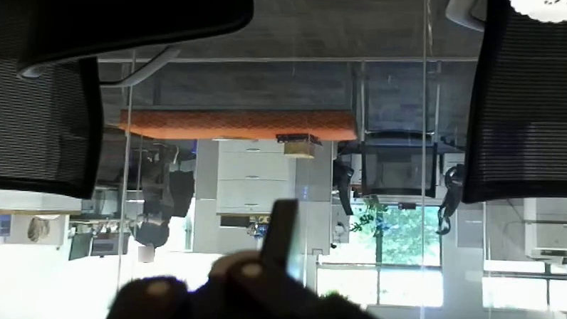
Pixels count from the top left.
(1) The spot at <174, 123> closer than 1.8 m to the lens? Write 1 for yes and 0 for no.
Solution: 0
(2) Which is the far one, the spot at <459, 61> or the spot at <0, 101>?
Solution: Looks like the spot at <459, 61>.
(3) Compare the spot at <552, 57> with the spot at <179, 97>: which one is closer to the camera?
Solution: Going with the spot at <552, 57>.
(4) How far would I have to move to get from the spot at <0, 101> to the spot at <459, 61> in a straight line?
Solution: Just about 3.17 m.
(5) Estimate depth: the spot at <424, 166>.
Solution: Estimated at 4.16 m.
